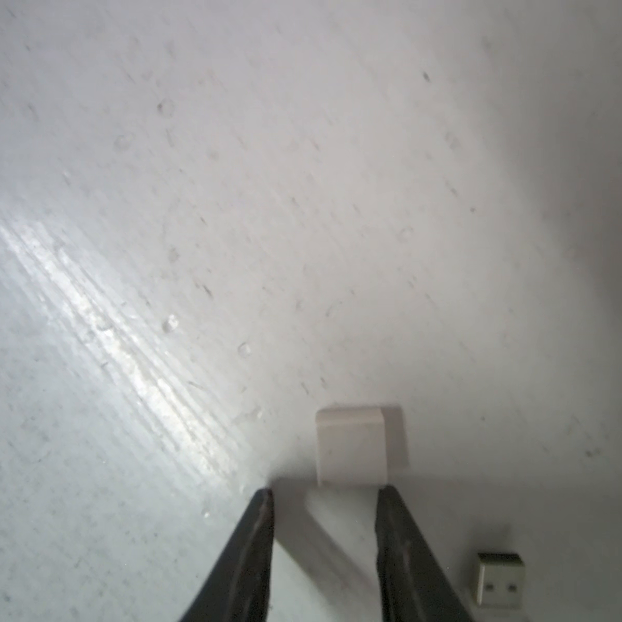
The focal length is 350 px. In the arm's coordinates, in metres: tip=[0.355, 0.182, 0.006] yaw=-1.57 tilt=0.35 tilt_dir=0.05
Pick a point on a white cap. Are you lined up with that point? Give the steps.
White cap: at (350, 447)
Where the gripper would land: (327, 504)
Offset right in the image ~ 0.006 m
Offset up in the image ~ 0.017 m
Image right, in the arm's axes = (cos(yaw), sin(yaw)) = (cos(-1.57), sin(-1.57)) = (0.001, -1.000)
Image up, in the arm's axes = (-sin(yaw), cos(yaw)) = (1.000, 0.001)
Move = offset right * image right + offset up * image up = 0.006 * (0.001, -1.000) + 0.017 * (1.000, 0.001) = (0.017, -0.006) m
New position = tip + move = (0.355, 0.182) + (0.017, -0.006) = (0.372, 0.176) m
Distance to move = sqrt(0.017**2 + (-0.006)**2) = 0.018 m
Lined up (within 0.02 m)? 0.018 < 0.02, so yes
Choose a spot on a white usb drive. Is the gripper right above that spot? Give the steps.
White usb drive: at (499, 579)
Where the gripper would land: (327, 504)
Offset right in the image ~ 0.046 m
Offset up in the image ~ -0.017 m
Image right, in the arm's axes = (cos(yaw), sin(yaw)) = (cos(-1.57), sin(-1.57)) = (0.001, -1.000)
Image up, in the arm's axes = (-sin(yaw), cos(yaw)) = (1.000, 0.001)
Move = offset right * image right + offset up * image up = 0.046 * (0.001, -1.000) + (-0.017) * (1.000, 0.001) = (-0.017, -0.046) m
New position = tip + move = (0.355, 0.182) + (-0.017, -0.046) = (0.338, 0.136) m
Distance to move = sqrt((-0.017)**2 + (-0.046)**2) = 0.049 m
Lined up (within 0.02 m)? 0.049 >= 0.02, so no
